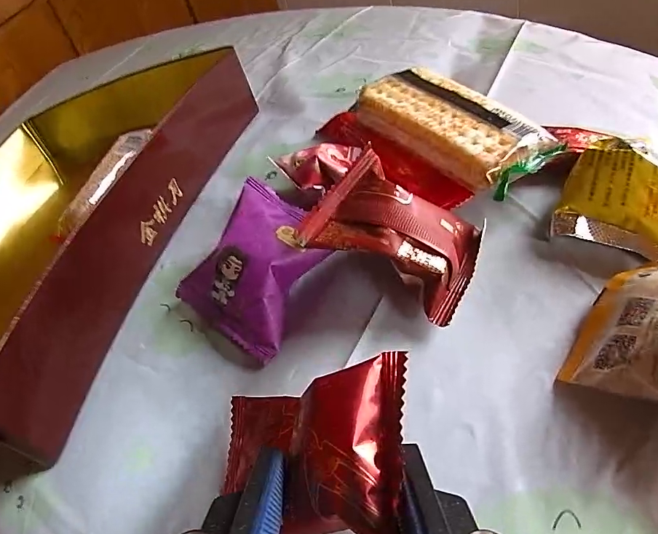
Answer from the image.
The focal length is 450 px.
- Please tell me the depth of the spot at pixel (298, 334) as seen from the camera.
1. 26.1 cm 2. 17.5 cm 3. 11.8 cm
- 2. 17.5 cm
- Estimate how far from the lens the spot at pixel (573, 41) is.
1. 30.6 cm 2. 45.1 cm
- 1. 30.6 cm
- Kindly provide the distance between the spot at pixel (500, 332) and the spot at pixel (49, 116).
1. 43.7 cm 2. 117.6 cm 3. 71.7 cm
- 1. 43.7 cm
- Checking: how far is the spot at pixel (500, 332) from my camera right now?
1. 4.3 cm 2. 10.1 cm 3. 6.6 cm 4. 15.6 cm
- 4. 15.6 cm
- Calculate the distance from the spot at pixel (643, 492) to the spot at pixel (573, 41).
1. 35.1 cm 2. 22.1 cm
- 1. 35.1 cm
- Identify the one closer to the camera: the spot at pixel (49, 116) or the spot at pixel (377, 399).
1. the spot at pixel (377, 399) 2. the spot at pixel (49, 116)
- 1. the spot at pixel (377, 399)
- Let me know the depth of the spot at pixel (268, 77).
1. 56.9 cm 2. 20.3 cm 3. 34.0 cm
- 3. 34.0 cm
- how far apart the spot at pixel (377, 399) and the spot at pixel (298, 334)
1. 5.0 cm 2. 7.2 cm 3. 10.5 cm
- 2. 7.2 cm
